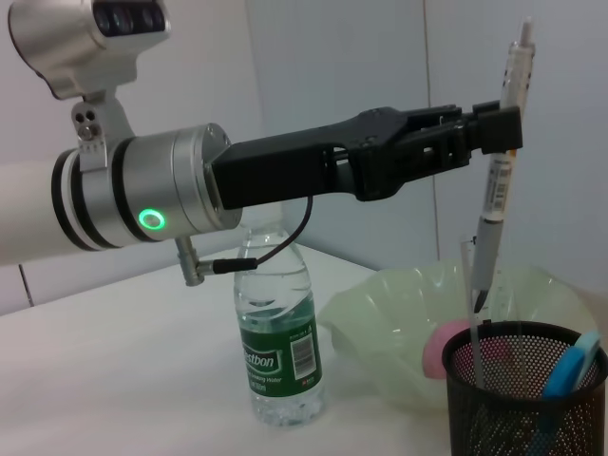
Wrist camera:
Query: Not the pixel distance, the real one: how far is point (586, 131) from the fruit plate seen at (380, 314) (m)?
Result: 0.239 m
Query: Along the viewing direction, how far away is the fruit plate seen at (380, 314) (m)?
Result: 0.553 m
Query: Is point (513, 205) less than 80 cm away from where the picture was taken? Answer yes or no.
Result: yes
